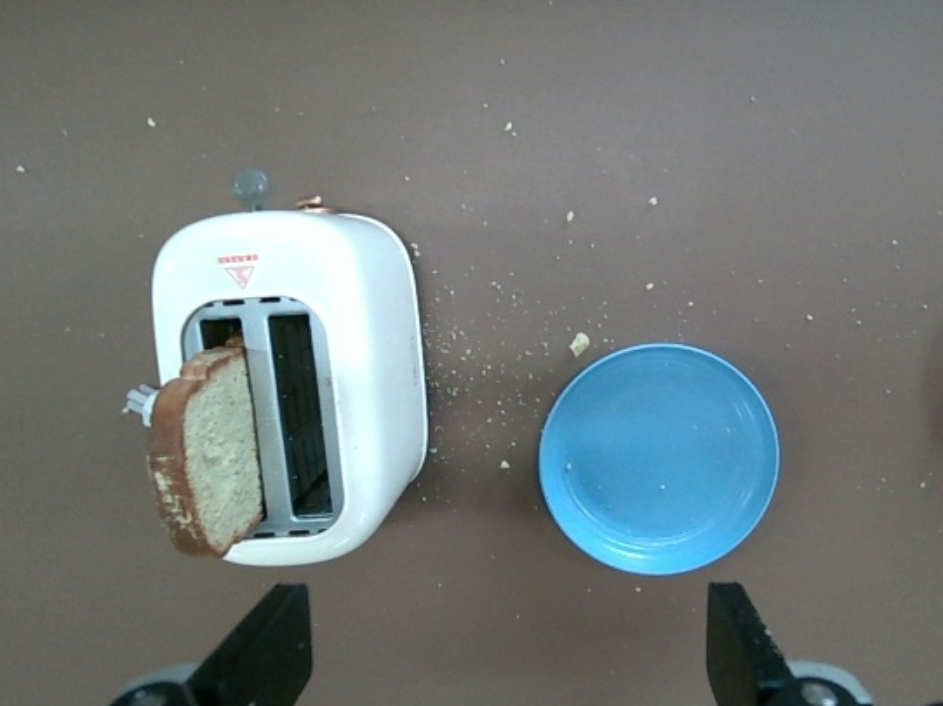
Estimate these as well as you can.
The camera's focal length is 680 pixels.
Input: Is the toaster in the direction the gripper goes when it moves right in the camera image?
a. no
b. yes
Output: a
Input: If this photo were flipped left-to-right, on which side would the toaster appear, right or left?
a. right
b. left
Output: a
Input: If you cut the picture in two and binned the half without the blue plate at column 658, row 444, which half, right or left, did you bin?
a. left
b. right
Output: a
